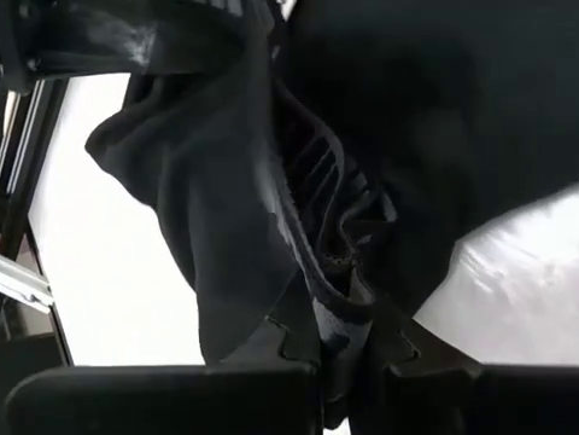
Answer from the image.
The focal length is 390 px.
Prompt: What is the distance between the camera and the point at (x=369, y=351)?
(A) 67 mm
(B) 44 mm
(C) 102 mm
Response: A

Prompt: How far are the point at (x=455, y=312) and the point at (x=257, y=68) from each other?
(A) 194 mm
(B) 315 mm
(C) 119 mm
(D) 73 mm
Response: C

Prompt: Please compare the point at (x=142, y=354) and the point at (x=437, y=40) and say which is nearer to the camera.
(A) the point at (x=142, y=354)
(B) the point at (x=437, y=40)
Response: B

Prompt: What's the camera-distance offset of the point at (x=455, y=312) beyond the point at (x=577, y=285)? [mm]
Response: 21 mm

